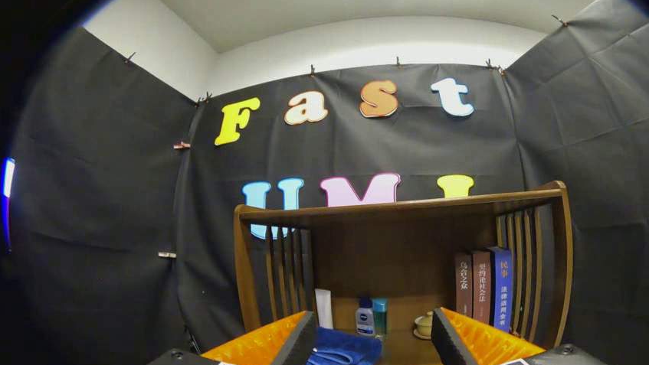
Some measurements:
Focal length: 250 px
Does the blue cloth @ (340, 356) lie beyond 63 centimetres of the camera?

No

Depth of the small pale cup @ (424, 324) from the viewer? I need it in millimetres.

487 millimetres

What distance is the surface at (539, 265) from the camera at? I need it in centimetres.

31.9 centimetres

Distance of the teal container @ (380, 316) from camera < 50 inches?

Yes

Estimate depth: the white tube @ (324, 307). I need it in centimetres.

59.8 centimetres

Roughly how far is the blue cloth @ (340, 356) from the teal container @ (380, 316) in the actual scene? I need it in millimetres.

210 millimetres

